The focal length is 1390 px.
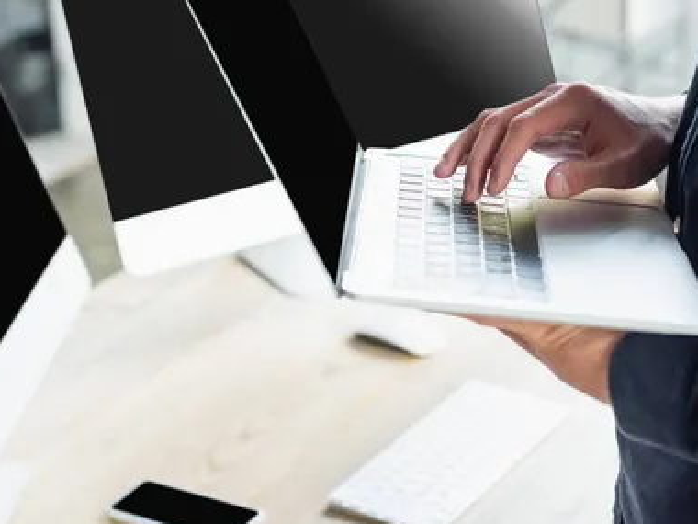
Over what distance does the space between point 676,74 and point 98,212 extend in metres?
1.68

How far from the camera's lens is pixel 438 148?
1214mm

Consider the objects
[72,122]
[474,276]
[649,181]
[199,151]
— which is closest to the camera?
[474,276]

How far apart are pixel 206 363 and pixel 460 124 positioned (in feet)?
1.14

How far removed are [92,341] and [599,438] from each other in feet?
1.76

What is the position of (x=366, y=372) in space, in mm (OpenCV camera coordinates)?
(17, 108, 1371)

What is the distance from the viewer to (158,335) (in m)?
1.46

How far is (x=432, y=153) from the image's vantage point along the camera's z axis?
1163mm

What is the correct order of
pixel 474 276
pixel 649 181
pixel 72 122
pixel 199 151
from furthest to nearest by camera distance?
pixel 72 122
pixel 199 151
pixel 649 181
pixel 474 276

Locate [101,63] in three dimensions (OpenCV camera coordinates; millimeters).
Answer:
(-222, -178, 1239)

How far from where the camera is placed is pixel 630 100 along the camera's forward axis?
1107 mm

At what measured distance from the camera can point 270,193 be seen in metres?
1.33

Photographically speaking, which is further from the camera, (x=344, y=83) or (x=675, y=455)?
(x=344, y=83)

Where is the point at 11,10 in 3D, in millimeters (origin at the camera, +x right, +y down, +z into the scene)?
(-842, -629, 3432)

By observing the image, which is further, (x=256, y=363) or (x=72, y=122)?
(x=72, y=122)

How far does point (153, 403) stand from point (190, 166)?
229mm

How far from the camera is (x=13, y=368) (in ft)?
3.57

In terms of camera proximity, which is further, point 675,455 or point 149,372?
point 149,372

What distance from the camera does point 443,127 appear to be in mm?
1361

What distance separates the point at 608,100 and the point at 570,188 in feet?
0.39

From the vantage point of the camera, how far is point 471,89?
4.51 feet

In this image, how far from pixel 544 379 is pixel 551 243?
1.42 feet

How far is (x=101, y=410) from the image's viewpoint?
1.31 metres
